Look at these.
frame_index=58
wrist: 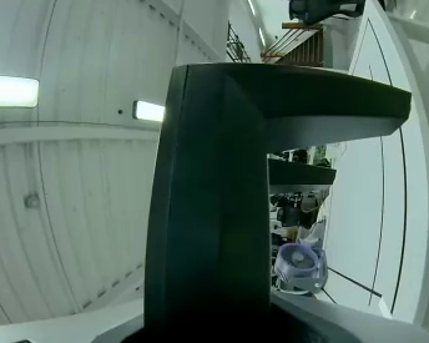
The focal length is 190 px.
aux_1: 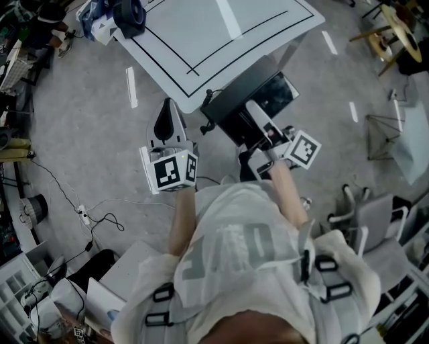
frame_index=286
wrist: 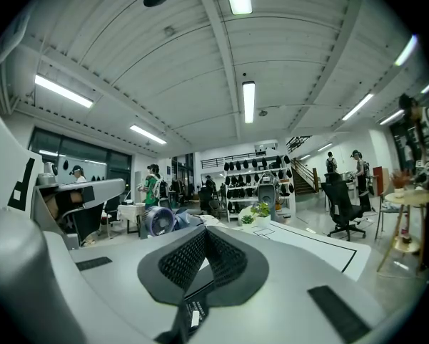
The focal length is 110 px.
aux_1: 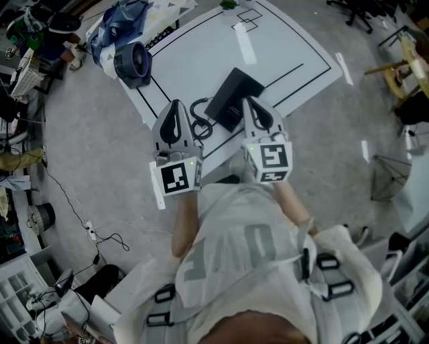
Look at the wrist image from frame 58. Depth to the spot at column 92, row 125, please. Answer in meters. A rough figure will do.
1.6

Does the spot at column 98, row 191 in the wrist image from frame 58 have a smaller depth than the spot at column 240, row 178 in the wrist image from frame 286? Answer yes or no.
yes

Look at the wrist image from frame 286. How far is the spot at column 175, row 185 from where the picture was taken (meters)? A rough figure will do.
5.1

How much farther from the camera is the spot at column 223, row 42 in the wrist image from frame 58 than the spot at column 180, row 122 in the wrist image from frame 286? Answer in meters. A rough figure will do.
1.2

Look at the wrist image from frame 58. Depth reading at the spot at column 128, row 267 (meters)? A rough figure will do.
2.3

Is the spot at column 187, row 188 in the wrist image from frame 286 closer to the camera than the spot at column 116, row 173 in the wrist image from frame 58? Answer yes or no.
no

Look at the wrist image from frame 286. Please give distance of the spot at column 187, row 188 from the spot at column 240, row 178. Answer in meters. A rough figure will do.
3.4

